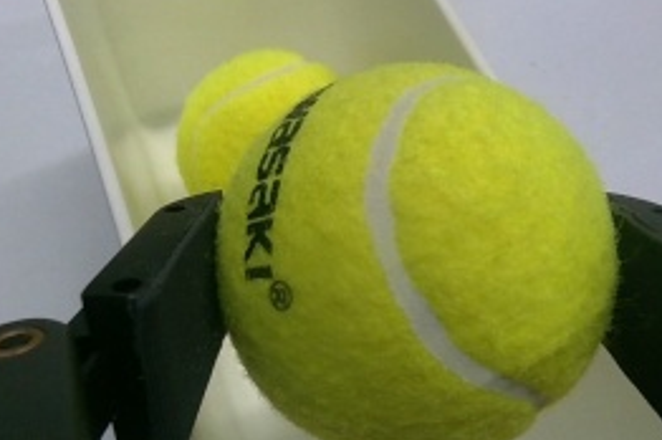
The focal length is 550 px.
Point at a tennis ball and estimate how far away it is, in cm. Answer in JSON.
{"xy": [415, 244], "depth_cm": 7.4}
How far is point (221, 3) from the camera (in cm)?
20.7
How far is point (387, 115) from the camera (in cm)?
7.8
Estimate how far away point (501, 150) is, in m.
0.08
